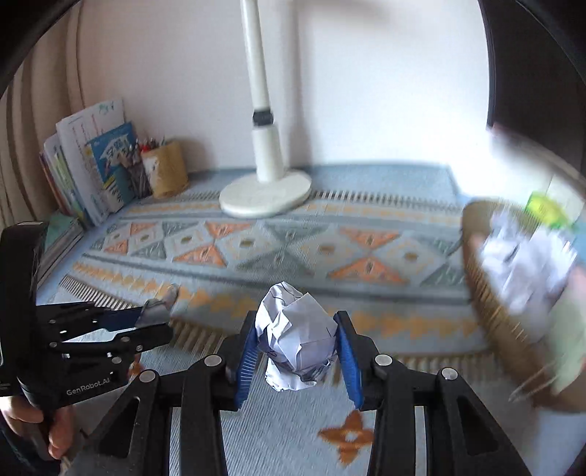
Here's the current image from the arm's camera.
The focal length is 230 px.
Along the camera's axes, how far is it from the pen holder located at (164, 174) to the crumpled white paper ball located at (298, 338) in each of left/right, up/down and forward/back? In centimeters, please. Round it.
right 28 centimeters; down 22 centimeters; back 30 centimeters
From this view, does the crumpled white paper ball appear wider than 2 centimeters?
yes
